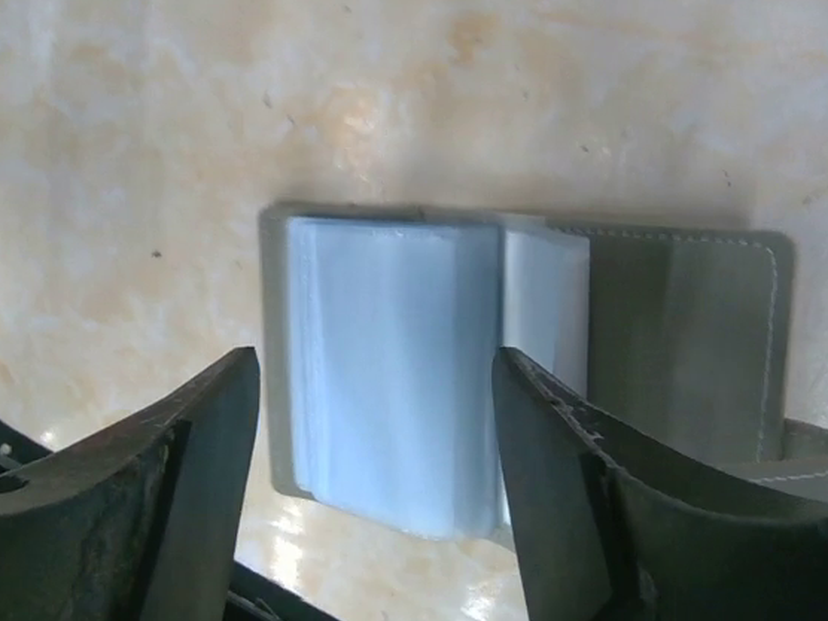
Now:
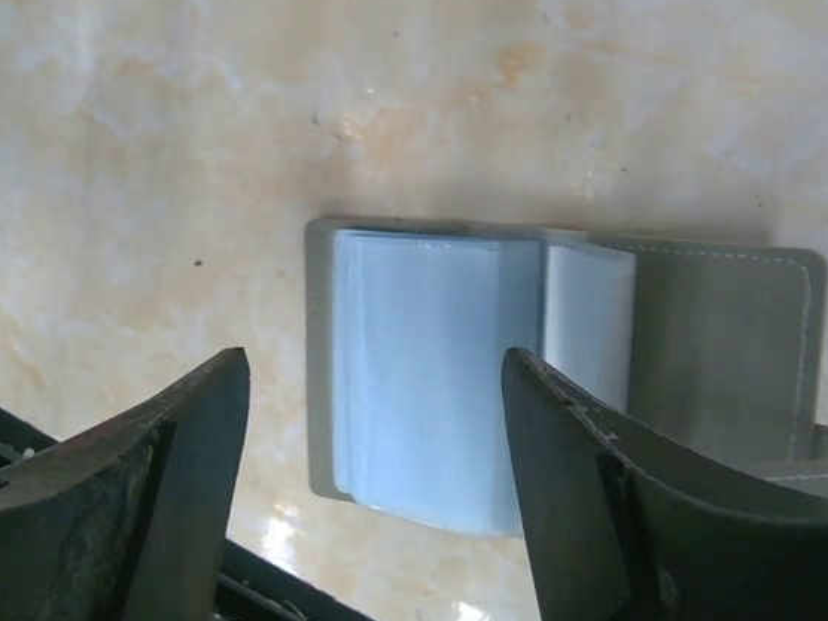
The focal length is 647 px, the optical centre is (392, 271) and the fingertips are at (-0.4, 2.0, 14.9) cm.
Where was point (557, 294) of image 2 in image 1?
[516, 282]
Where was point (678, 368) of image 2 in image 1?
[645, 361]
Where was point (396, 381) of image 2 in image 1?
[355, 377]
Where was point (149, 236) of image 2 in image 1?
[108, 226]
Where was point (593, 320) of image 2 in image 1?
[551, 310]
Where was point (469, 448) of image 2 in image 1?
[429, 447]
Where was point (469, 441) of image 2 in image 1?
[430, 440]
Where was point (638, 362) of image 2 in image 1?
[595, 353]
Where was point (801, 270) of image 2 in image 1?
[768, 253]
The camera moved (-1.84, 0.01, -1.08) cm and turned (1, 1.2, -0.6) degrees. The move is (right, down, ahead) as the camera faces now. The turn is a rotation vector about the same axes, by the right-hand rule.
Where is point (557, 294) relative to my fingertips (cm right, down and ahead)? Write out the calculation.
Match in image 1: (516, 282)
Lens distortion: small
Without the rotation = (516, 282) rotated by (-1, -1.2, 0.6) degrees = (502, 294)
Shift in x = 502 - 557 = -55 px
Pixels from centre = 502 - 392 = 110 px
Depth = (focal length × move right - pixels from centre × move ahead) / shift = (647 × (-1.84) - 110 × (-1.08)) / (-55) = (-1190.48 - (-118.8)) / (-55) = -1071.68 / (-55) = 19.5 cm
Right of the camera = (x - centre x) × depth / focal length = (557 - 392) × 19.5 / 647 = 5.0 cm
Down from the camera = (y - centre y) × depth / focal length = (294 - 271) × 19.5 / 647 = 0.7 cm
From the fingertips = (right, down, depth) - fingertips = (5.0, 0.7, 19.5) - (-0.4, 2.0, 14.9) = (5.4, -1.3, 4.6) cm
Would the fingertips close on that exact spot? no
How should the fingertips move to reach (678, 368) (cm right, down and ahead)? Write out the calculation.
Match in image 1: (645, 361)
Lens distortion: small
Without the rotation = (645, 361) rotated by (-1, -1.2, 0.6) degrees = (629, 374)
Shift in x = 629 - 678 = -49 px
Pixels from centre = 629 - 392 = 237 px
Depth = (focal length × move right - pixels from centre × move ahead) / shift = (647 × (-1.84) - 237 × (-1.08)) / (-49) = (-1190.48 - (-255.96)) / (-49) = -934.52 / (-49) = 19.1 cm
Right of the camera = (x - centre x) × depth / focal length = (678 - 392) × 19.1 / 647 = 8.4 cm
Down from the camera = (y - centre y) × depth / focal length = (368 - 271) × 19.1 / 647 = 2.9 cm
From the fingertips = (right, down, depth) - fingertips = (8.4, 2.9, 19.1) - (-0.4, 2.0, 14.9) = (8.8, 0.9, 4.2) cm
Would the fingertips close on that exact spot? no
